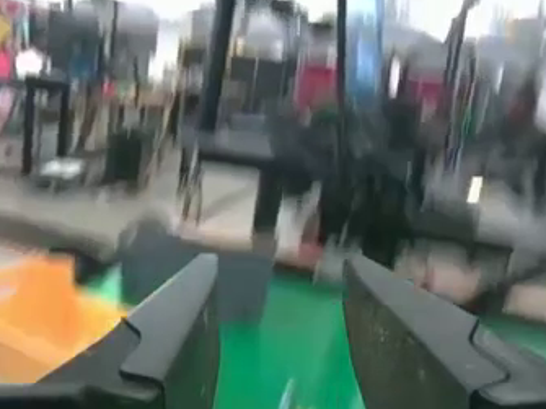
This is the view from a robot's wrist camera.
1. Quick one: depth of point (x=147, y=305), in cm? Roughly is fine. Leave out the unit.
8
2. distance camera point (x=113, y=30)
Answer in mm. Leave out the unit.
4535
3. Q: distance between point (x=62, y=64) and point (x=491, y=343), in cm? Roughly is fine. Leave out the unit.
492
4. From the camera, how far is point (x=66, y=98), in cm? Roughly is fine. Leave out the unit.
458
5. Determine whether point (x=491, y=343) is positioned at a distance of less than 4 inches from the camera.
Yep.
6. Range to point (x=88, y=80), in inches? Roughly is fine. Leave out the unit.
180
